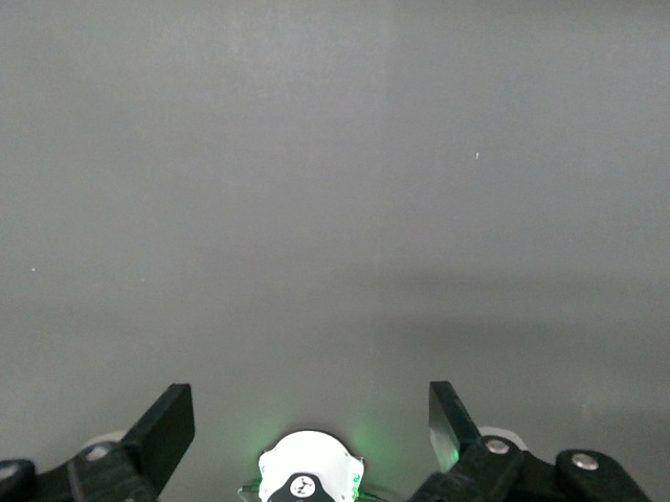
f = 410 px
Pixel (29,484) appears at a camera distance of 97 mm.
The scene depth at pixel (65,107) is 593 mm.
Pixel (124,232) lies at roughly 636 mm from the camera.
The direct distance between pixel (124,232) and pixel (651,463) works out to 941 mm.
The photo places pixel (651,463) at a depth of 672 mm.
